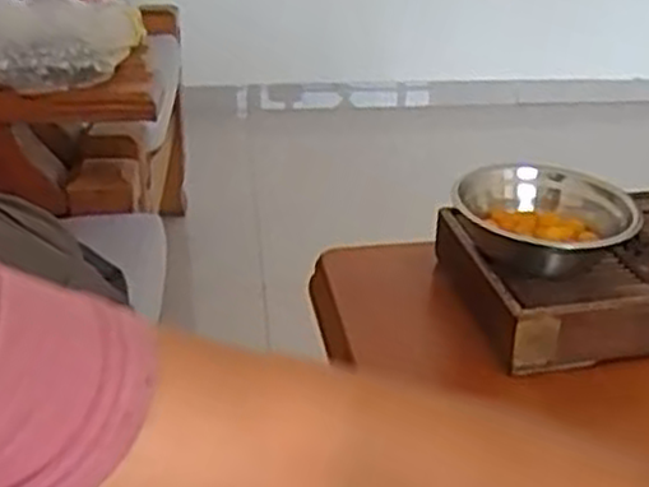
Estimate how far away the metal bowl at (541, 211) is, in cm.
89.0
